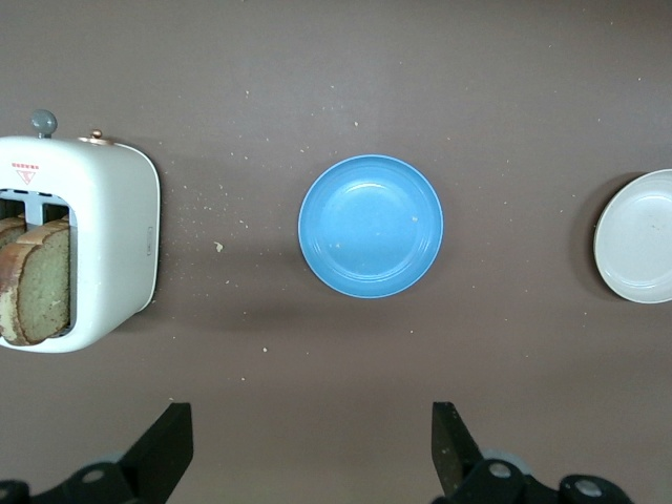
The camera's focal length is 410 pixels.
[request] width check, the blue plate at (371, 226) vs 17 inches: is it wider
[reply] No.
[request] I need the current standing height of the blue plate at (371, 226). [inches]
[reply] 0.7
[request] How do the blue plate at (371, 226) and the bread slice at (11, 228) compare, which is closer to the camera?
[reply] bread slice
